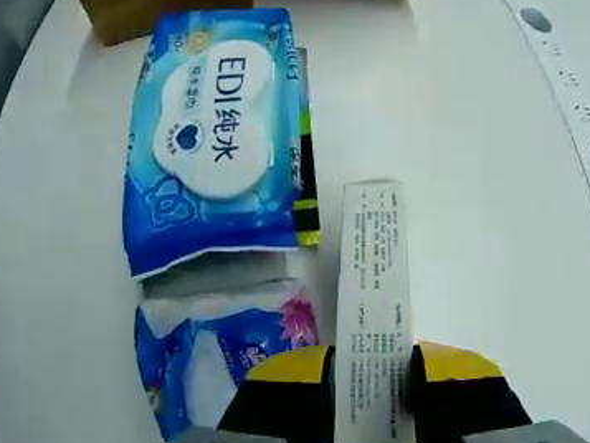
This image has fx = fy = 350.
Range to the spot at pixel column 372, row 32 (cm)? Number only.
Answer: 25.9
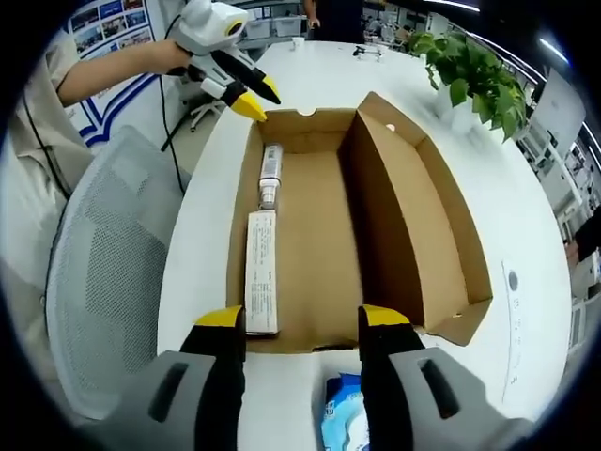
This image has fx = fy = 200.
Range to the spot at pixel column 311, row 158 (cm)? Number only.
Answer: 32.0
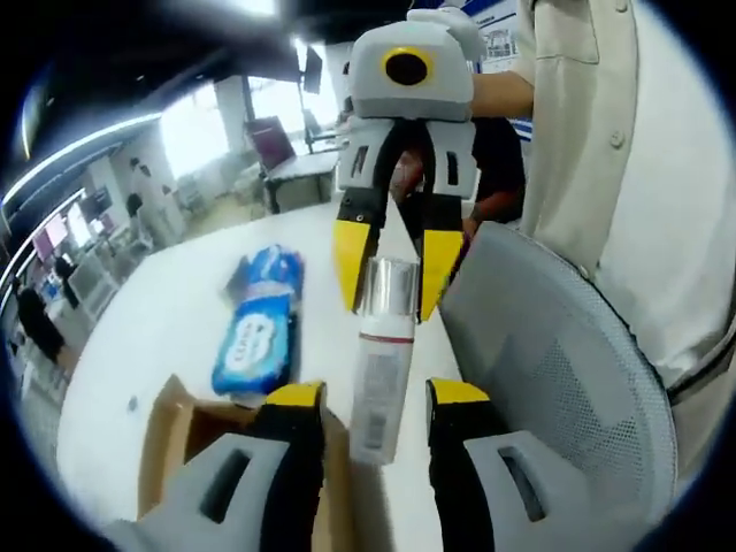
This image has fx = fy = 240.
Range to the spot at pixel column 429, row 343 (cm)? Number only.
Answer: 32.2
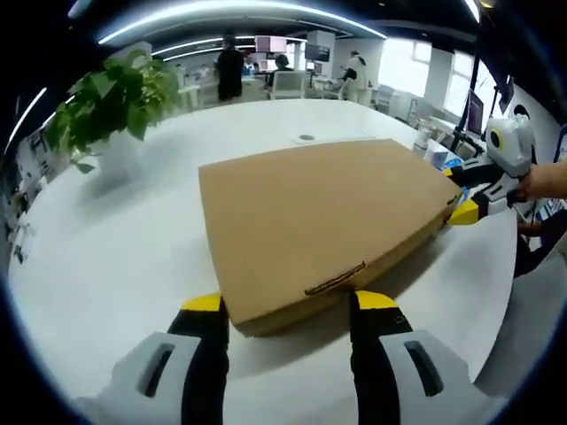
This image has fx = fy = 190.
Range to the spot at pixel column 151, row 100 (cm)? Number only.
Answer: 26.5
